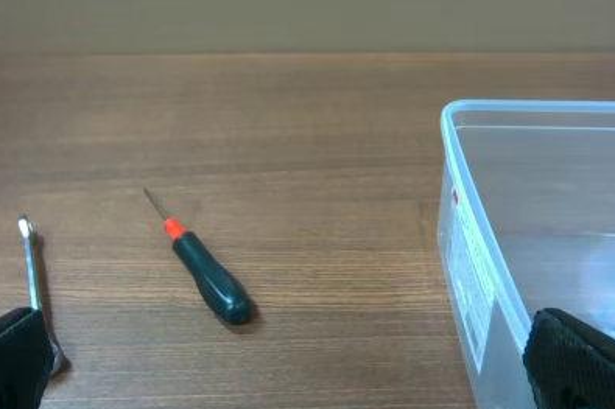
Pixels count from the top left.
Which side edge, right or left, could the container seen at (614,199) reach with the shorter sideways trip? right
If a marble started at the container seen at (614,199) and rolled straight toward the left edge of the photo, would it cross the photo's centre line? yes
